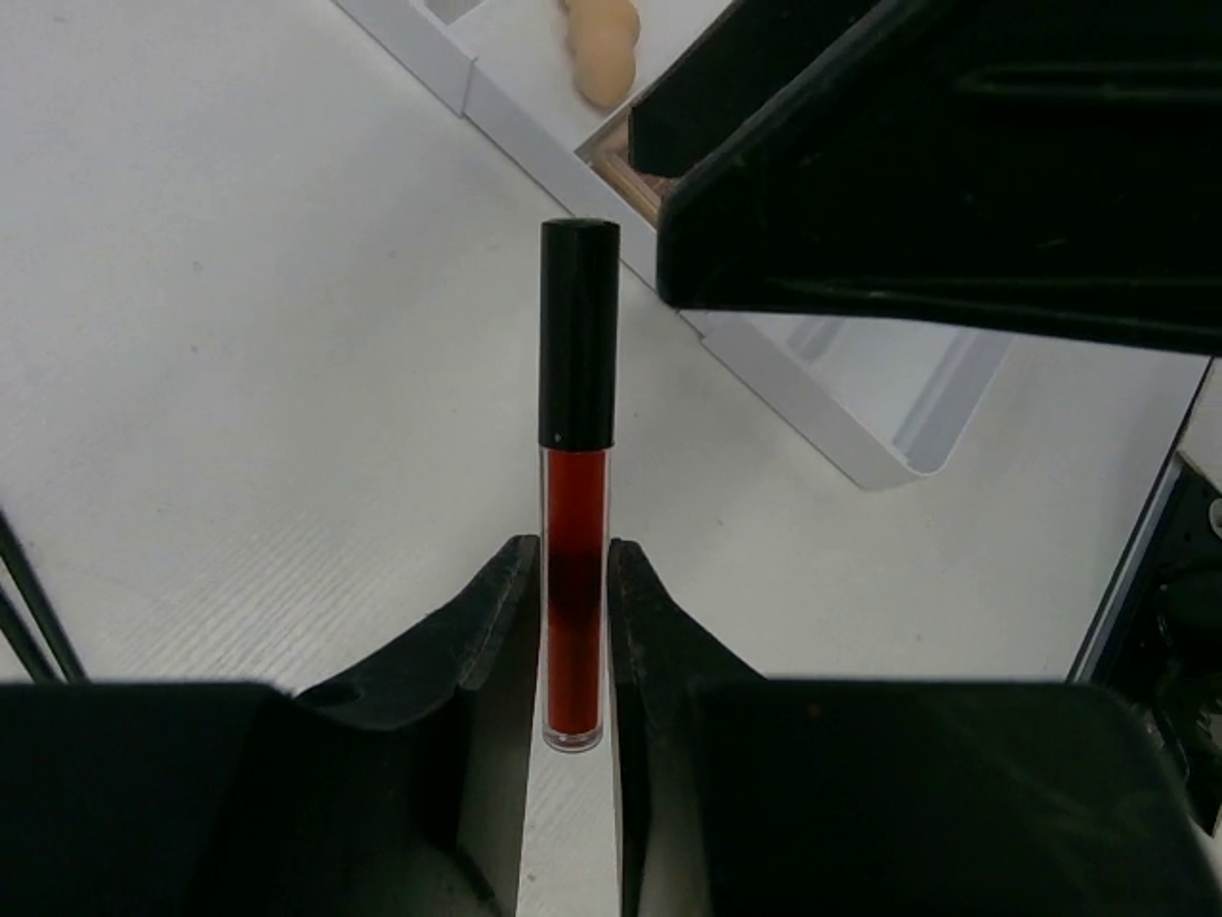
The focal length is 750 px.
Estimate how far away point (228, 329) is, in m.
0.32
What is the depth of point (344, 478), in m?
0.33
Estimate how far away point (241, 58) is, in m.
0.35
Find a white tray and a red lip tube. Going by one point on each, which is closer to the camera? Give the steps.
White tray: at (884, 392), depth ≈ 42.6 cm
Red lip tube: at (579, 323), depth ≈ 12.1 cm
Depths: 12.1 < 42.6
Closer to the camera: red lip tube
